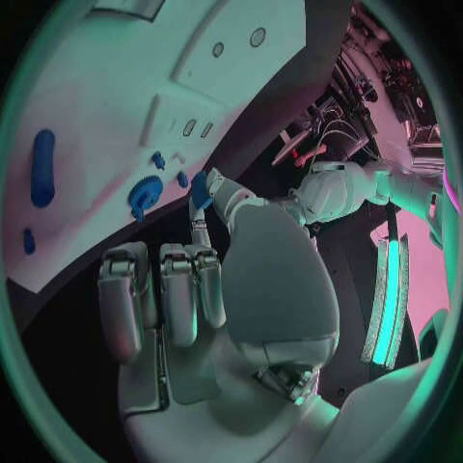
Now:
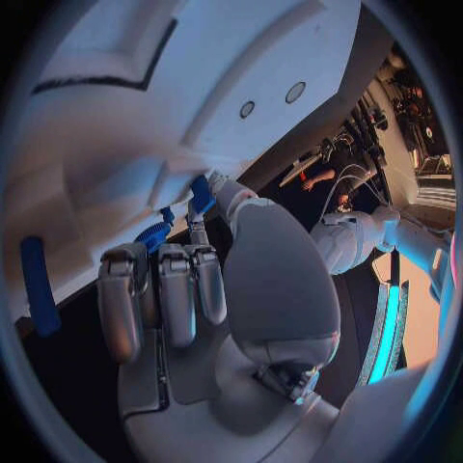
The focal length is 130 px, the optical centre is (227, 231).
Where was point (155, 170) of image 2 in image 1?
[148, 103]
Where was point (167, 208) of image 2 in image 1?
[159, 153]
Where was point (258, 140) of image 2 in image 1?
[235, 85]
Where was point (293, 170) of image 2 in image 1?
[284, 147]
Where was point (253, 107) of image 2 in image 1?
[223, 48]
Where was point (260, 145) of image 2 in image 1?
[239, 93]
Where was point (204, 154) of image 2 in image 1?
[187, 91]
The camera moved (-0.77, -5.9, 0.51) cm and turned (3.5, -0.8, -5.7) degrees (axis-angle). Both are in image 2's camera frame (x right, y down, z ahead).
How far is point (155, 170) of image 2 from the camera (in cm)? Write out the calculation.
In image 1: (148, 103)
Lens distortion: too large to triangulate
Estimated depth ≈ 8.6 cm
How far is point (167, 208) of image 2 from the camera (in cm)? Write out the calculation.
In image 1: (159, 153)
Lens distortion: too large to triangulate
Estimated depth ≈ 14.9 cm
